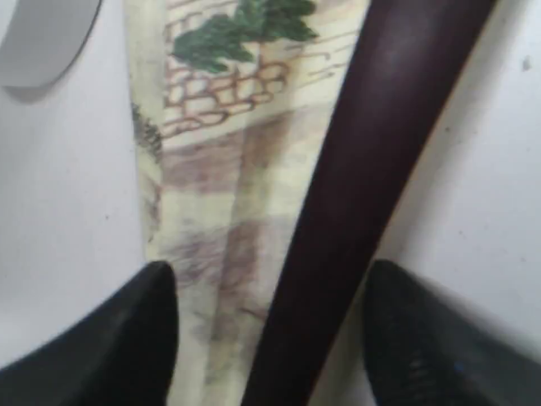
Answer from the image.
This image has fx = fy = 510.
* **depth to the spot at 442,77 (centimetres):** 9.8
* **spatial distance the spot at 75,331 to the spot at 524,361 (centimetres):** 6.9
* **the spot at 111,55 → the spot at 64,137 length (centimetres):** 4.3
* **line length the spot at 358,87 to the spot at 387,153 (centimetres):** 1.5
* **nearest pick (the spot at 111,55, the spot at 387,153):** spot at 387,153
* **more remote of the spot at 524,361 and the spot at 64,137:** spot at 64,137
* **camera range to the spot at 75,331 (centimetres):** 8.4
